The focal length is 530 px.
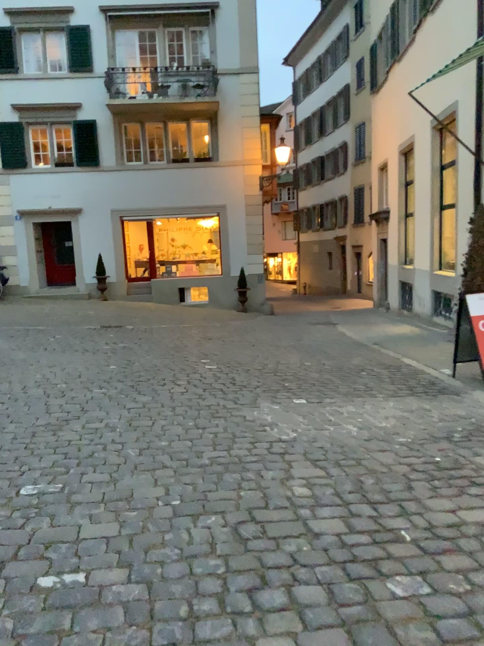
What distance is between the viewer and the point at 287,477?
3188 millimetres

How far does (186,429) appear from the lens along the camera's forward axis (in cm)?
409

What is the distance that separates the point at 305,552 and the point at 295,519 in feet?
0.99

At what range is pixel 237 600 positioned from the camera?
2006mm

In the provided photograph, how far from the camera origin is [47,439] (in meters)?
3.81

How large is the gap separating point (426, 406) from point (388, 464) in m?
1.59

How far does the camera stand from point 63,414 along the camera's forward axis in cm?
440

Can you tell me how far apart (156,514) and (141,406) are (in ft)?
6.70

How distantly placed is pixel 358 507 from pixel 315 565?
2.09ft

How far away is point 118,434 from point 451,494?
2298mm

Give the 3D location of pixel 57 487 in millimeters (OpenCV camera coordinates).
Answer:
(-1043, 974, 3037)

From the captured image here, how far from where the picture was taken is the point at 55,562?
2.27 meters

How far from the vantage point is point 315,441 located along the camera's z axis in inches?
151

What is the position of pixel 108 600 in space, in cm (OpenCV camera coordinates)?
(-50, 107, 201)

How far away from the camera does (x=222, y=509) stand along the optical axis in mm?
2750

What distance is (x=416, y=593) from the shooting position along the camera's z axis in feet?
6.79

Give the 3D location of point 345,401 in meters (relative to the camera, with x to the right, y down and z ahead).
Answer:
(0.97, 0.80, 4.97)
